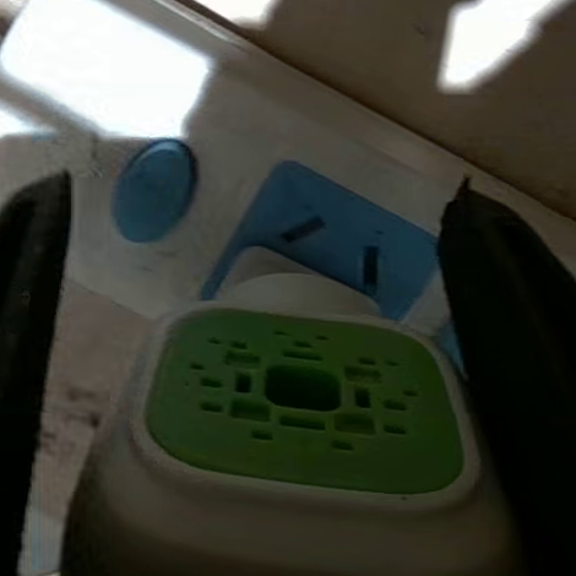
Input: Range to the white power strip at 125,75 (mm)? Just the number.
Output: 140
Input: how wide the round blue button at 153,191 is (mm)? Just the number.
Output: 14
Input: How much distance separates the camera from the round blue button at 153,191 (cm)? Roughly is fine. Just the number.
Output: 15
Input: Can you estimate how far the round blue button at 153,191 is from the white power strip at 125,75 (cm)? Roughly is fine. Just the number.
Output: 2
